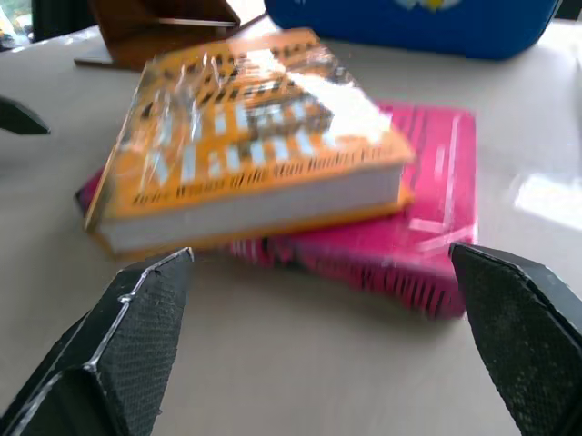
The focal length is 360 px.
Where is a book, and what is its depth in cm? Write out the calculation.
Position in the image: (251, 138)
Endpoints: (106, 163), (385, 114)
Size in pixels = √((385 − 106)² + (163 − 114)²) = 283 px
Real size ≈ 13.9 cm
Distance from the camera = focal length × real size ÷ size in pixels = 360 × 13.9 ÷ 283 = 17.7 cm
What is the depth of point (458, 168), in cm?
18.2
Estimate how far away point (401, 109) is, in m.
0.227
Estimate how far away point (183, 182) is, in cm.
15.5
